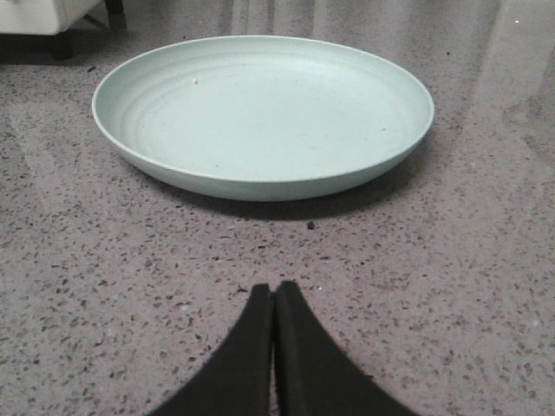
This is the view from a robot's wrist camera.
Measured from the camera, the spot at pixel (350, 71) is 0.319 metres away.
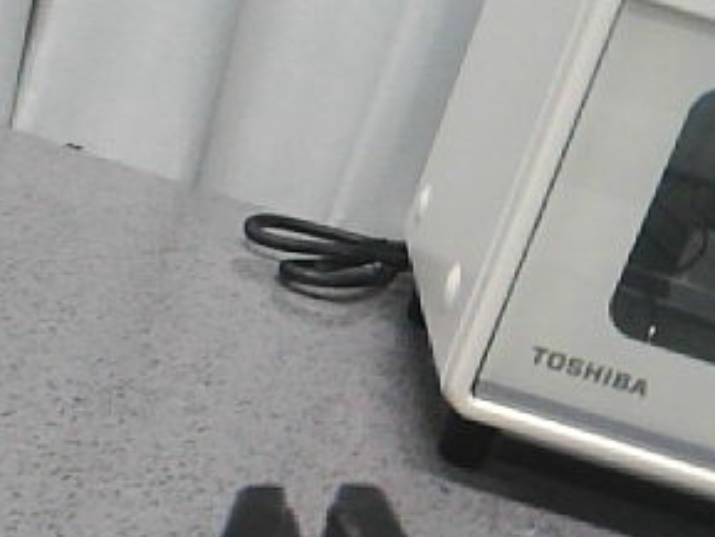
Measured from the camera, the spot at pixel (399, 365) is 0.511 metres away.
